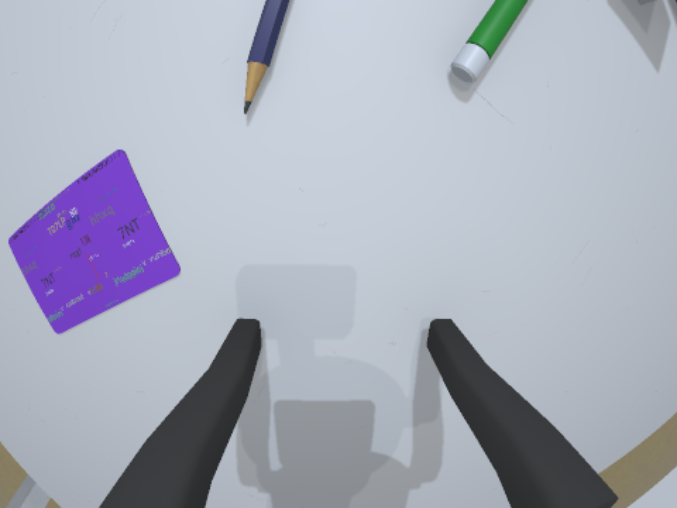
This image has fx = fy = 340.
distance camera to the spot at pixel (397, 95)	107 mm
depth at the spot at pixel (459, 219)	121 mm
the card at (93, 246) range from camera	112 mm
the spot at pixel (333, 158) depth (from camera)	112 mm
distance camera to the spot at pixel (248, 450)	148 mm
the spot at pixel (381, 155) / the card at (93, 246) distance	118 mm
